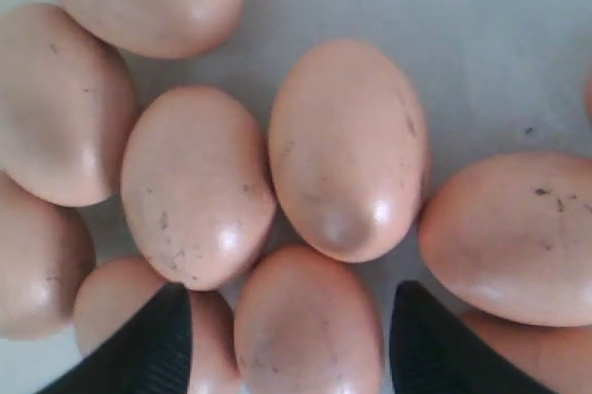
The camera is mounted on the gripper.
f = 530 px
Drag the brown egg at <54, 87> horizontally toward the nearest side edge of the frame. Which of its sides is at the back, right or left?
right
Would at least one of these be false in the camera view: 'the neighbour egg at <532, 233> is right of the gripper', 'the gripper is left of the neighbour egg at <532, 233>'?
no
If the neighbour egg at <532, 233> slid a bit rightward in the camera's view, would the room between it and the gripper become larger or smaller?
larger
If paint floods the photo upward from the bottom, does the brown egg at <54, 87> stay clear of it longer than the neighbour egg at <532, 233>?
yes
